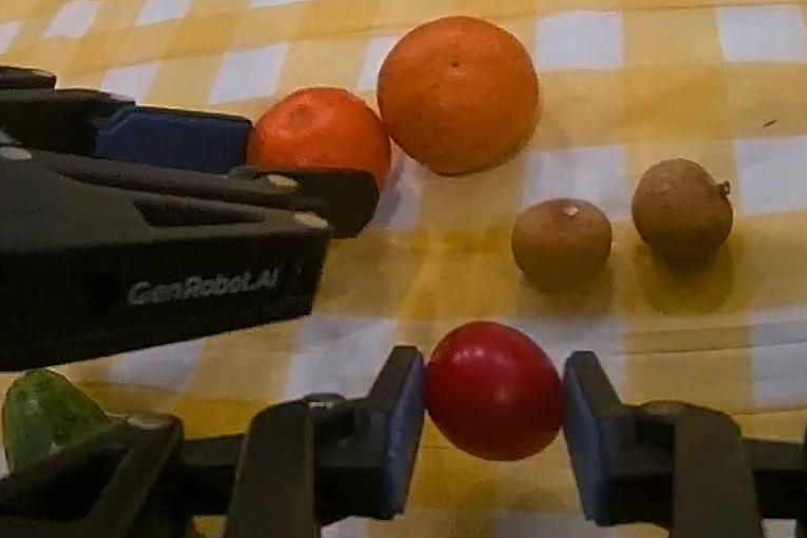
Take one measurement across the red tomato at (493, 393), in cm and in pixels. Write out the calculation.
Real size ≈ 2.6 cm
Edges: (493, 322), (493, 461)
Size in pixels = 461 − 322 = 139 px
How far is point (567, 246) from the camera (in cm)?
20.5
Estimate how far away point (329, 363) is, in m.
0.215
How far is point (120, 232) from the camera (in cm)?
11.6
